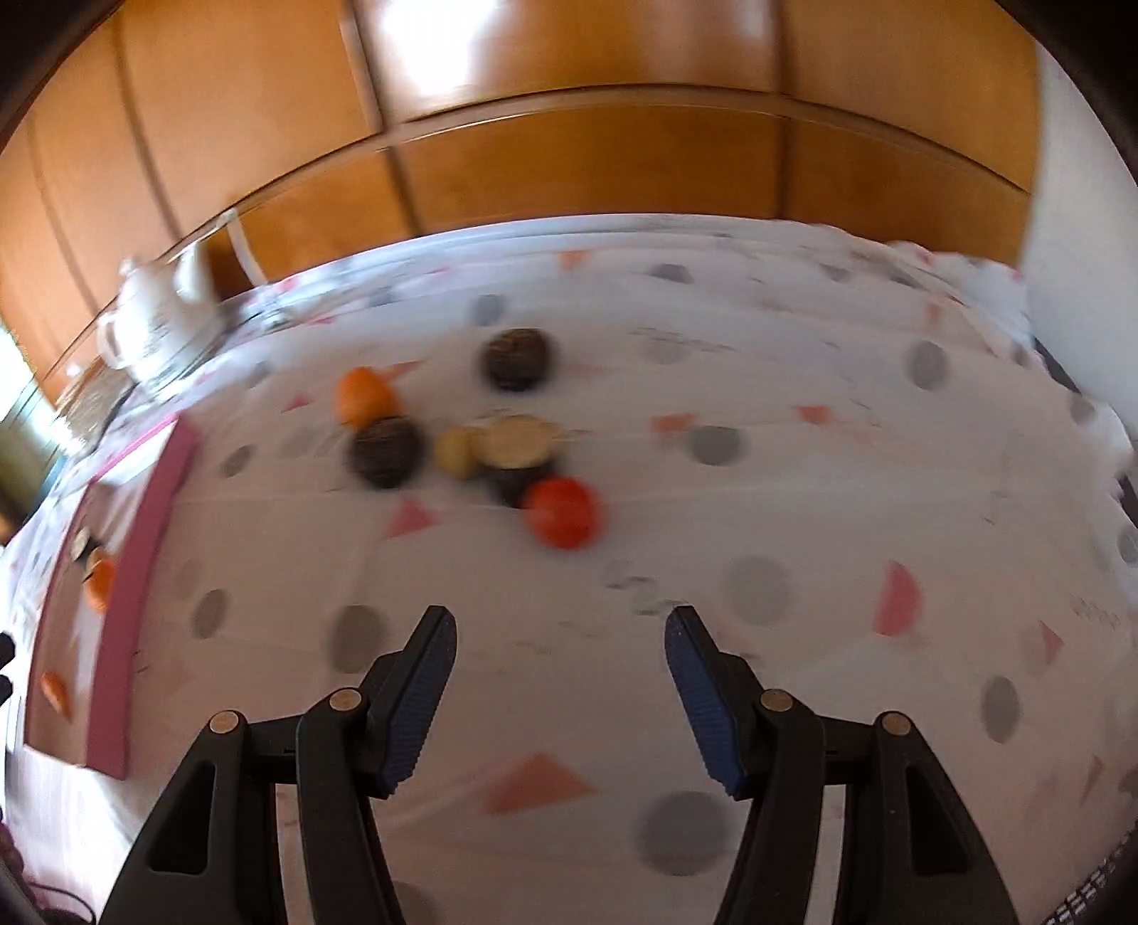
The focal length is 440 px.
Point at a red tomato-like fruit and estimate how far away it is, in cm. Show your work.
Position in the image: (562, 509)
Endpoints: (524, 513), (602, 513)
Apparent size = 602 - 524 = 78 px
Real size ≈ 3.0 cm
Distance from the camera = focal length × real size / apparent size = 440 × 3.0 / 78 = 16.9 cm
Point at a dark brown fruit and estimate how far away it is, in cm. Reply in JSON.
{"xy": [385, 454], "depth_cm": 20.4}
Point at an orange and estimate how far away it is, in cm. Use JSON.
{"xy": [365, 396], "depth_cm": 21.9}
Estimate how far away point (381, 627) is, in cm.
16.4
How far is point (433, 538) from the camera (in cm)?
18.9
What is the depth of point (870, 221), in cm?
30.4
